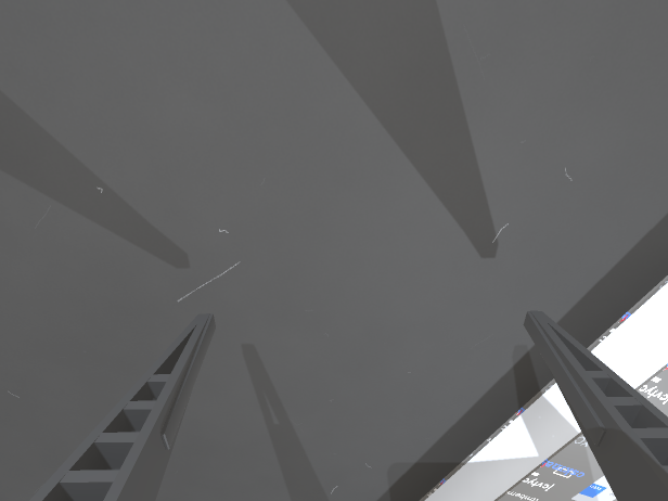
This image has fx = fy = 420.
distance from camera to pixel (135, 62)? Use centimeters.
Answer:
About 11.1cm
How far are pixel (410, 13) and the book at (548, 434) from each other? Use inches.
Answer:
About 6.5in
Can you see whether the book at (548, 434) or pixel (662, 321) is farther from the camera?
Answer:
The book at (548, 434)
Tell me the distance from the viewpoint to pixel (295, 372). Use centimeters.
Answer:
About 17.2cm
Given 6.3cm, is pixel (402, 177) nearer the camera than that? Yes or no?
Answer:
No
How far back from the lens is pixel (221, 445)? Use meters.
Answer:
About 0.196m
